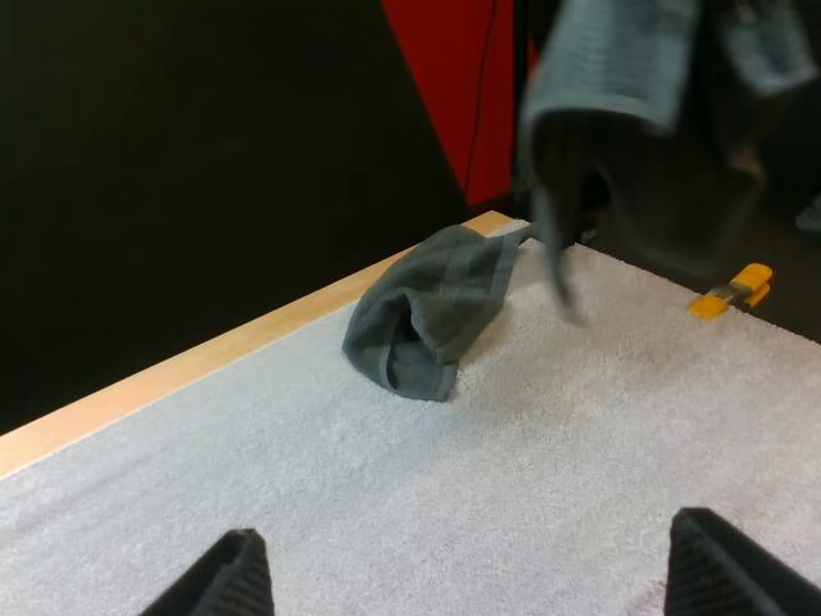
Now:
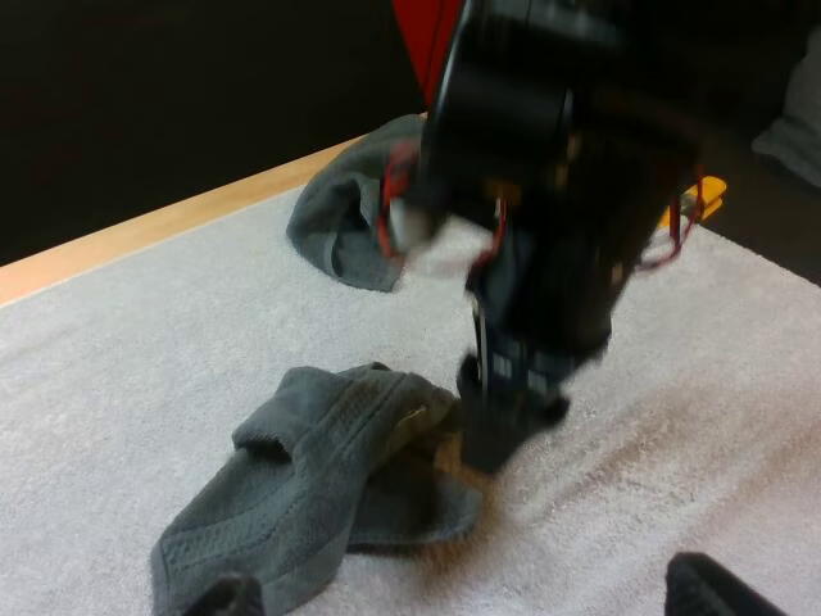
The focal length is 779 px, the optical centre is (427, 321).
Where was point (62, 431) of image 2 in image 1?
[138, 560]
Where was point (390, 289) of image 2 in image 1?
[445, 398]
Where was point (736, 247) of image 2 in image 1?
[789, 334]
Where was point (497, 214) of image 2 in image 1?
moved
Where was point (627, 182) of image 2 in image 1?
moved
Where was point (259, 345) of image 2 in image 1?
[322, 463]
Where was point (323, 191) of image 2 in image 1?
[376, 306]
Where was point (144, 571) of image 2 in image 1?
out of view
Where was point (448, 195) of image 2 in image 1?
moved
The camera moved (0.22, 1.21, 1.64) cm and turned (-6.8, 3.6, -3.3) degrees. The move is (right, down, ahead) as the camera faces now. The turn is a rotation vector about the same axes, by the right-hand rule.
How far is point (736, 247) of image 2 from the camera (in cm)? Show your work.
Match in image 1: (789, 334)
Lens distortion: small
With the camera's turn undone = (789, 334) rotated by (6.8, -3.6, 3.3) degrees = (734, 261)
Parallax in y = 261 - 247 = 14 px
Pixels from centre = 261 - 321 = -60 px
Depth = (focal length * move down - pixels from centre * move ahead) / parallax = (779 * 1.21 - (-60) * 1.64) / 14 = (942.59 - (-98.4)) / 14 = 1040.99 / 14 = 74.4 cm
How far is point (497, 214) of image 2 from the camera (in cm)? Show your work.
Match in image 1: it moved, so can't triangulate
Depth by eye ≈ 32.4 cm
